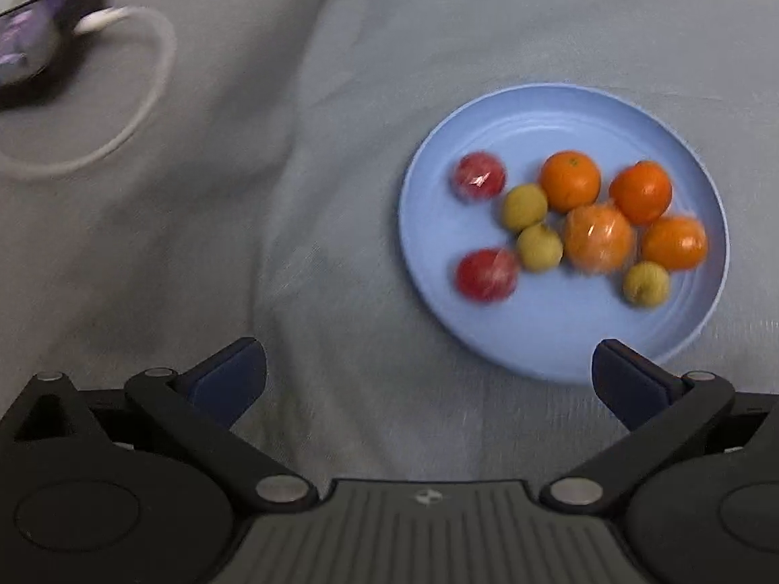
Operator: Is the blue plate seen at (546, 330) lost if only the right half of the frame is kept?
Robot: No
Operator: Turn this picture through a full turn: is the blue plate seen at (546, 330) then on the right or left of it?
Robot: Right
